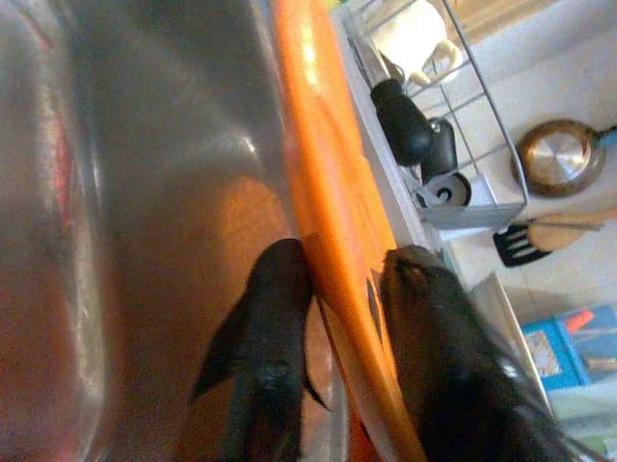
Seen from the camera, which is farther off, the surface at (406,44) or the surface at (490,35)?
Farther: the surface at (490,35)
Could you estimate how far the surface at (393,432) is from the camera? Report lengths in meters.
Somewhere near 0.065 m.
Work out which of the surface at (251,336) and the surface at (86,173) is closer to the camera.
The surface at (251,336) is closer.
